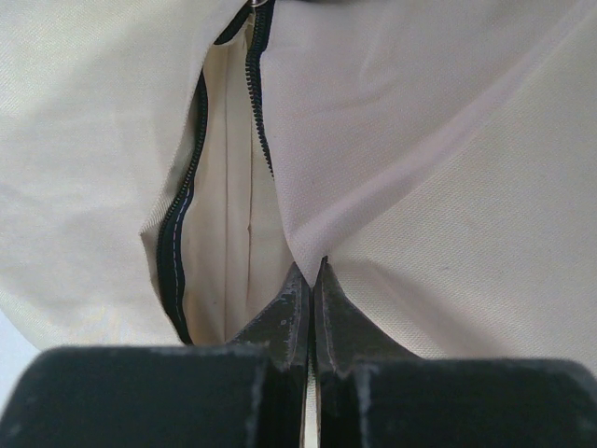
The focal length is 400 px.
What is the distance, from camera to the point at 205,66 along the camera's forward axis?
17.9 cm

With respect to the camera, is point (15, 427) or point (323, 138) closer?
point (15, 427)

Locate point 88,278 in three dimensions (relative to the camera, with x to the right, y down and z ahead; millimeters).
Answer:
(-112, 29, 219)

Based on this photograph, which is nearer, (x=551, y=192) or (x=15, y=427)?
(x=15, y=427)

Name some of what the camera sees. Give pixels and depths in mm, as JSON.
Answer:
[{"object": "black zip", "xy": [172, 238], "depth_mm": 204}]

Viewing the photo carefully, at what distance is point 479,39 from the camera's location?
151 millimetres

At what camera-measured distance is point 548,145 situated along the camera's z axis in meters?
0.166

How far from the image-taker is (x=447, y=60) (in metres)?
0.156

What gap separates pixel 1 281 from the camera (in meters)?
0.229

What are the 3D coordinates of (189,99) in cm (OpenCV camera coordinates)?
(-4.9, -5.7, 18.6)

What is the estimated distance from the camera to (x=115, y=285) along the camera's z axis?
0.217m

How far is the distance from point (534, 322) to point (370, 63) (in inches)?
5.50

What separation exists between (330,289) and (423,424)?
0.082 m

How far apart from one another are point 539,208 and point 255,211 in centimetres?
12.9

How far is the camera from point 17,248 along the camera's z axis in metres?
0.222

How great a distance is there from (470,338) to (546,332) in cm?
3.6

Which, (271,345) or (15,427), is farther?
(271,345)

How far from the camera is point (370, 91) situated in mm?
164
